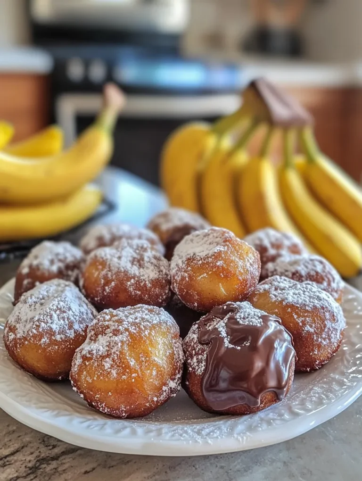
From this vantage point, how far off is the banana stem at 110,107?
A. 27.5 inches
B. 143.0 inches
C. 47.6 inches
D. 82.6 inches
A
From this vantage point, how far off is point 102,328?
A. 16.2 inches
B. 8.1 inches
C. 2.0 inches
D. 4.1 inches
A
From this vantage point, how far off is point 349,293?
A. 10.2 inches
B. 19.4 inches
B
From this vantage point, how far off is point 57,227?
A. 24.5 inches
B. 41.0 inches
A
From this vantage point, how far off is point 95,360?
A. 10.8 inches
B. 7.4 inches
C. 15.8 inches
C
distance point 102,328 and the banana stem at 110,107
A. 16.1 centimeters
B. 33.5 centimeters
B
